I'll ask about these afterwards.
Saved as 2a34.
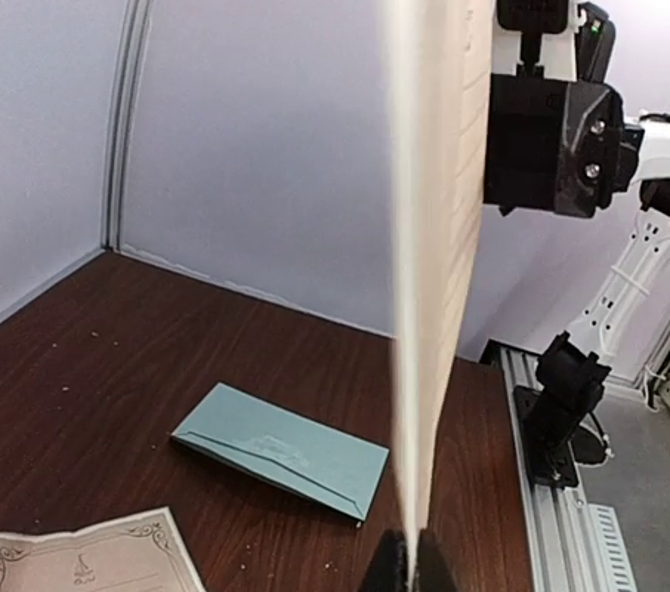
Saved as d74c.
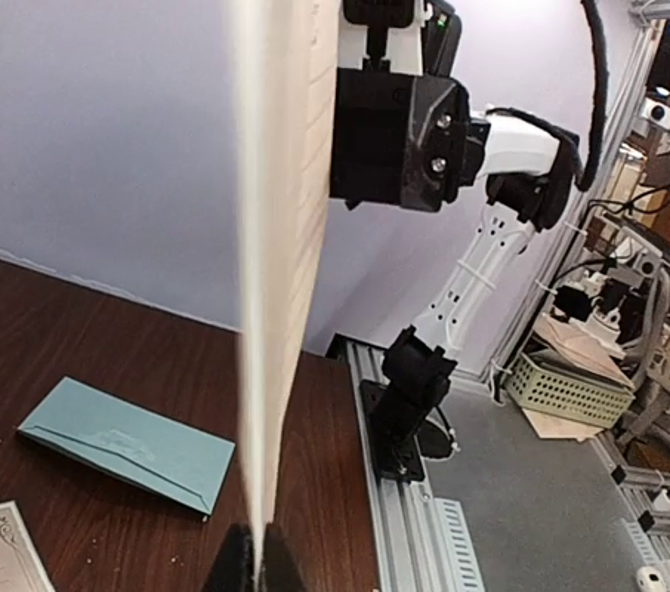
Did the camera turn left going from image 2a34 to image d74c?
no
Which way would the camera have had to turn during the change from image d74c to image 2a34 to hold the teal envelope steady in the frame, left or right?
right
